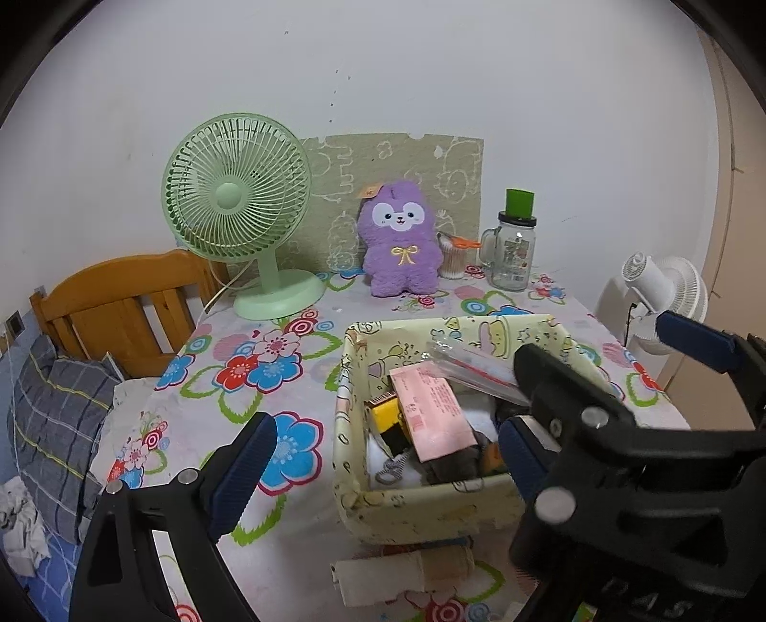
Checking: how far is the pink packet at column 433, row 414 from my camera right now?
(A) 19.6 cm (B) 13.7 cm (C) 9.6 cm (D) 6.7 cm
(A)
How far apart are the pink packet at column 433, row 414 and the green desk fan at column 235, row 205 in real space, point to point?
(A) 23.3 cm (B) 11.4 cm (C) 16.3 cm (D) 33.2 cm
(D)
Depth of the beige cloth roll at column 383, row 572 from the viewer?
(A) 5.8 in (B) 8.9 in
(A)
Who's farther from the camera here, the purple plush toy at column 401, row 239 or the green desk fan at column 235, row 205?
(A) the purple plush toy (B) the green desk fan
(A)
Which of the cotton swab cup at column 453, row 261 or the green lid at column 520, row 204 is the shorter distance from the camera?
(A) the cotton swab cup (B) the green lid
(B)
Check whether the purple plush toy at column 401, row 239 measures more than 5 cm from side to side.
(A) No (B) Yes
(B)
